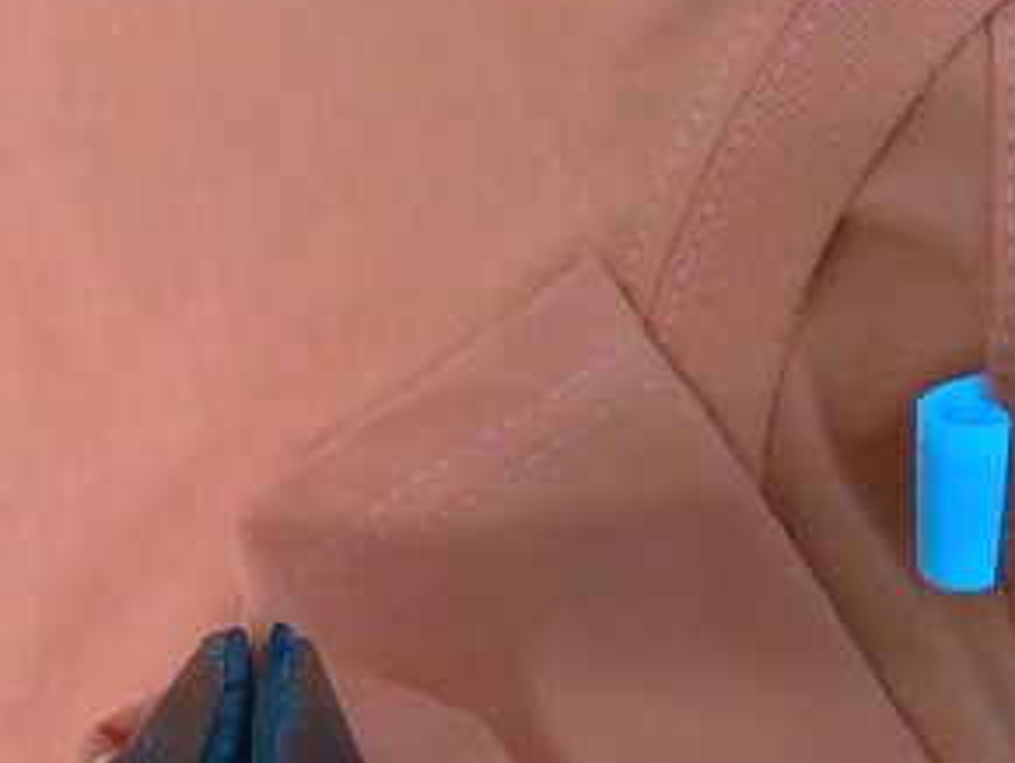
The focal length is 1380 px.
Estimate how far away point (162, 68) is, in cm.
19.0
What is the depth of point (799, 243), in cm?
18.1
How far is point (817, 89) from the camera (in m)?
0.177
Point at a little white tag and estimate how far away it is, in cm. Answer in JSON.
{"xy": [953, 477], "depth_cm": 17.6}
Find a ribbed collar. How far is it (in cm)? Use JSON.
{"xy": [841, 61], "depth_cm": 17.5}
